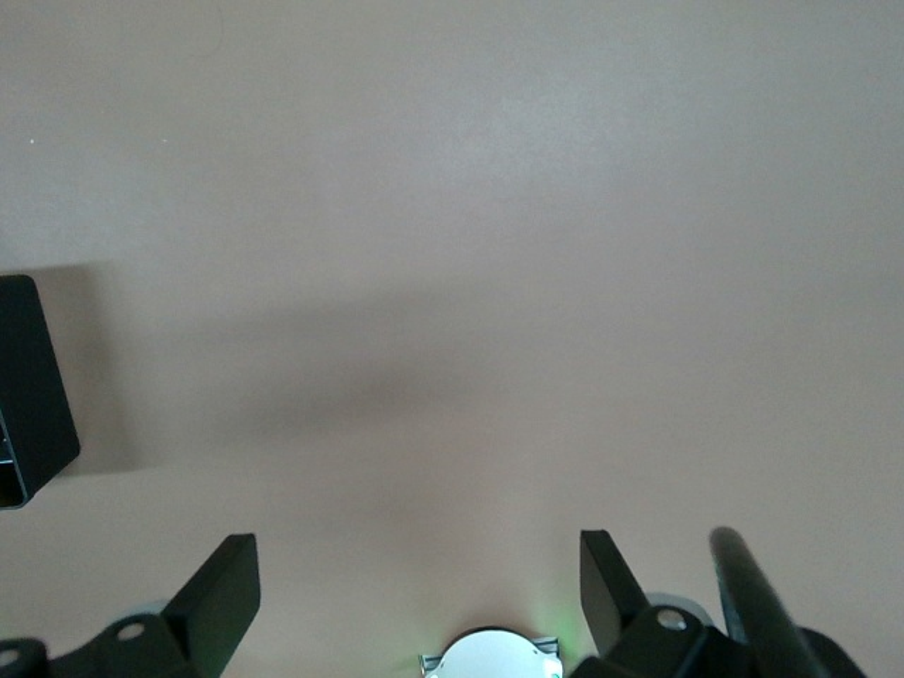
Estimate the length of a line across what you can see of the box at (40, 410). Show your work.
Physical size ≈ 20.7 cm
Edges: (40, 301), (40, 489)
Size in the image = 489 - 301 = 188 px
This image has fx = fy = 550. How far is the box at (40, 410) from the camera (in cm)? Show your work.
Depth = focal length * physical size / size in the image = 550 * 20.7 / 188 = 60.6 cm
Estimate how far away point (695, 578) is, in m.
0.713
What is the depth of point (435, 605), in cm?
71.9
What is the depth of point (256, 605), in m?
0.149
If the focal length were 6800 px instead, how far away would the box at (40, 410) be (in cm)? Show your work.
Depth = focal length * physical size / size in the image = 6800 * 20.7 / 188 = 748.7 cm
